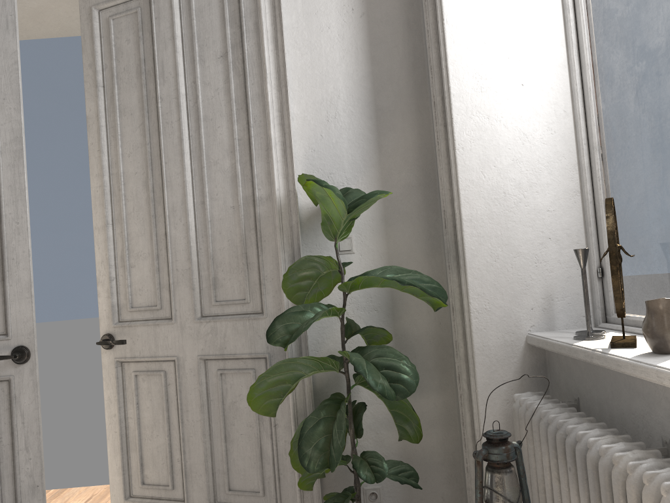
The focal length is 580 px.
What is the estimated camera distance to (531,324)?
7.06ft

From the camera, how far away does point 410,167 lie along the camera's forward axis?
2541mm

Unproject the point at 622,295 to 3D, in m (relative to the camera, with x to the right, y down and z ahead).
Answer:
(0.84, 0.11, 1.70)

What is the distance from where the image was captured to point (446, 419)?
2.49 metres

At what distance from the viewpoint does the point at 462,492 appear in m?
2.48

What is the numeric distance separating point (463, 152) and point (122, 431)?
6.84 ft

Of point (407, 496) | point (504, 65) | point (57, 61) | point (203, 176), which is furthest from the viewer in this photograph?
point (57, 61)

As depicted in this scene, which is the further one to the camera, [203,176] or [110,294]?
[110,294]

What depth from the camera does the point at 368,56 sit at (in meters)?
2.56

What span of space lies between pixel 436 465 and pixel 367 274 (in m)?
0.95

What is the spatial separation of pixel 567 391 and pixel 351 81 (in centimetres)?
154

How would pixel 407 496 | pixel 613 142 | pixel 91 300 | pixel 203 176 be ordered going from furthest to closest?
pixel 91 300
pixel 203 176
pixel 407 496
pixel 613 142

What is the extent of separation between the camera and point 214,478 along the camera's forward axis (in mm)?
2658

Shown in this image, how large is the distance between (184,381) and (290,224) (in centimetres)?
90

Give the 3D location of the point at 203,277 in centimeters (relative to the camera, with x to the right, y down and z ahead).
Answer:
(-61, 10, 269)

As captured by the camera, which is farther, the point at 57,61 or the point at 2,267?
the point at 57,61

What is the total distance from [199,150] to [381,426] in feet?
4.91

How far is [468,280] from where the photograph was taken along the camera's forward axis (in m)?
2.16

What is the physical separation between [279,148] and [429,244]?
776 mm

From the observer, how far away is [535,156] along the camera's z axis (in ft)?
7.16

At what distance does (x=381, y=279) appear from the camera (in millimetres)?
2068

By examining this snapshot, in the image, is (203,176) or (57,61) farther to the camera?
(57,61)

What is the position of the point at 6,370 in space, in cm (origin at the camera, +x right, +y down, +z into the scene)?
(-141, 49, 250)
